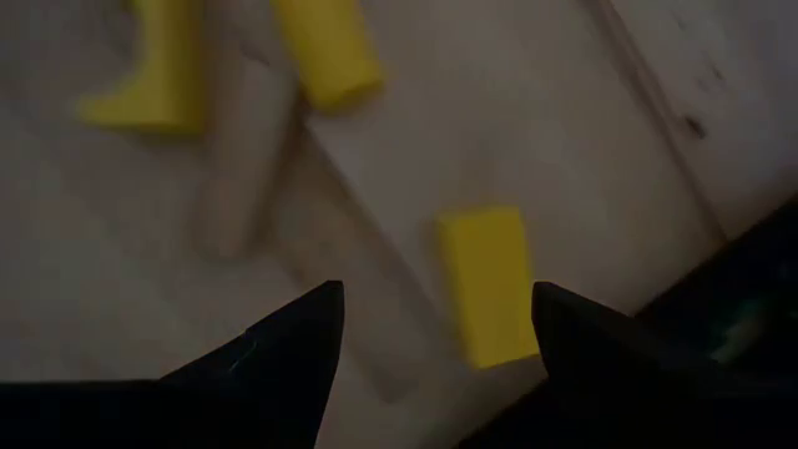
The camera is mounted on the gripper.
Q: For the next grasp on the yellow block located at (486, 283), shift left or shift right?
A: right
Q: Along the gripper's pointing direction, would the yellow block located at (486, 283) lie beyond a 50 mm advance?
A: Nope.
